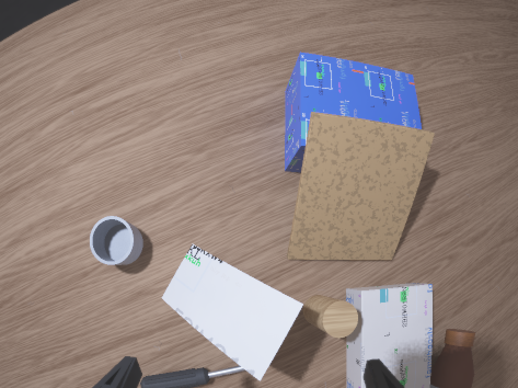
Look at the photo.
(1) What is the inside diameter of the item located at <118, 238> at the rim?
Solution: approx. 0.03 meters
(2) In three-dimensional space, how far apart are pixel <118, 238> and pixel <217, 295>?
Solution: approx. 0.10 meters
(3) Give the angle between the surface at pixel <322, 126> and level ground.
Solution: approx. 40°
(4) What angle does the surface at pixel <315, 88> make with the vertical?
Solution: approx. 90°
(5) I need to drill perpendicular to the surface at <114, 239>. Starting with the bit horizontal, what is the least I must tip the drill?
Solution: approx. 90°
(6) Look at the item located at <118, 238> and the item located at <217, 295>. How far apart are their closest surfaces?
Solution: approx. 0.03 meters
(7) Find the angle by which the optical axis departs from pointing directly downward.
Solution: approx. 15°
